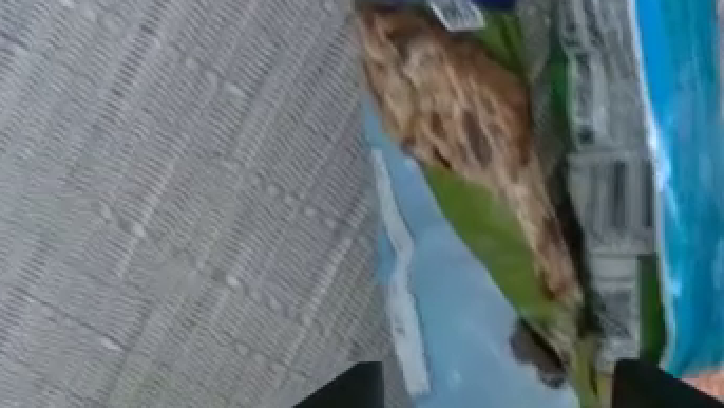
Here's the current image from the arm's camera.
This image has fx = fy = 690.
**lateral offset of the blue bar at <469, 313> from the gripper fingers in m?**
left: 0.005 meters

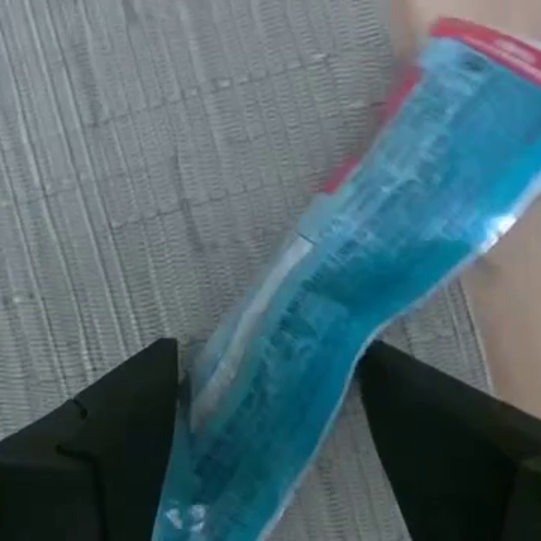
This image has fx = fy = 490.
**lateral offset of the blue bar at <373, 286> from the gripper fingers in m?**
right: 0.019 meters

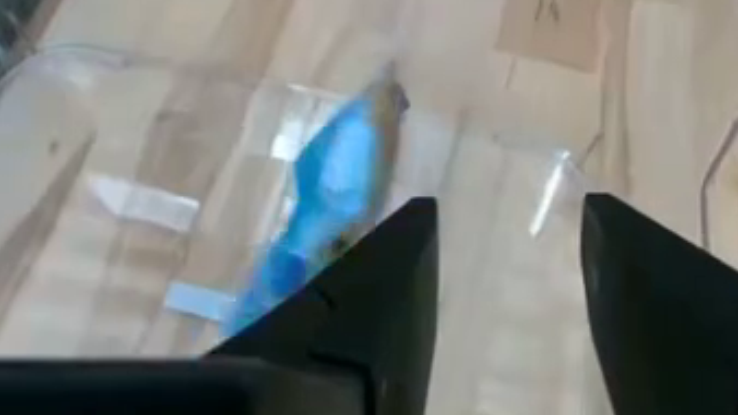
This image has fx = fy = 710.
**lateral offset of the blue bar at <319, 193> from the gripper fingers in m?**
left: 0.058 meters

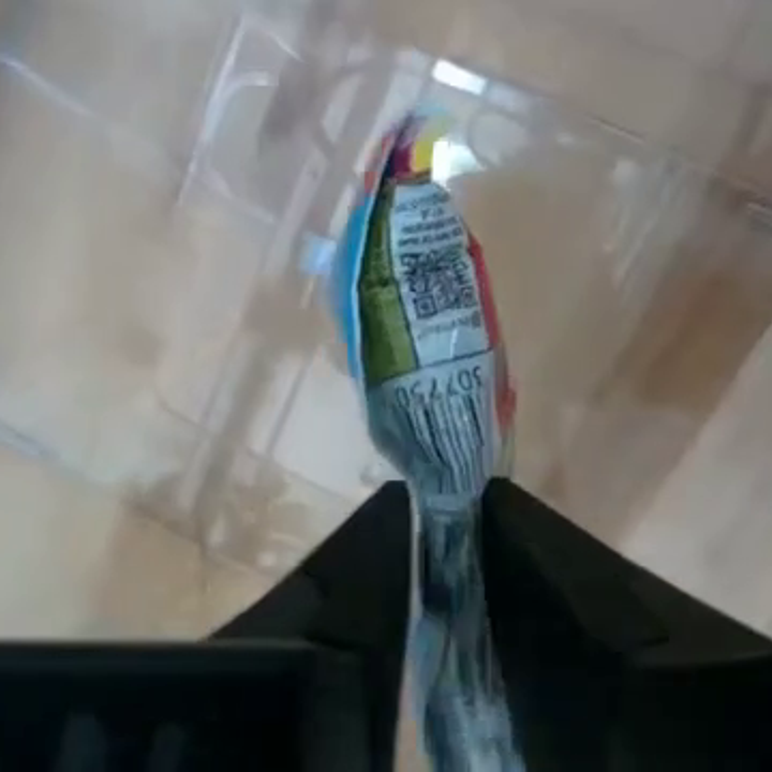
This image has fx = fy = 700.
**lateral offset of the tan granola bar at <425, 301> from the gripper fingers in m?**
left: 0.005 meters

